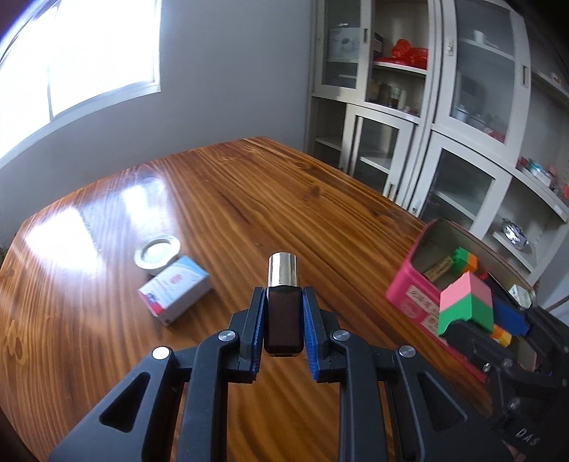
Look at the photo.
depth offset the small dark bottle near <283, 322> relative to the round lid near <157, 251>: -15.1 centimeters
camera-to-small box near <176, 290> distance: 20.5 centimeters
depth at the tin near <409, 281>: 20.0 centimeters
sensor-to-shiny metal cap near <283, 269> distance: 12.4 centimeters
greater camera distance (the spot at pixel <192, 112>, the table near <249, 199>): the spot at pixel <192, 112>
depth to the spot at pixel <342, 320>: 21.6 centimeters
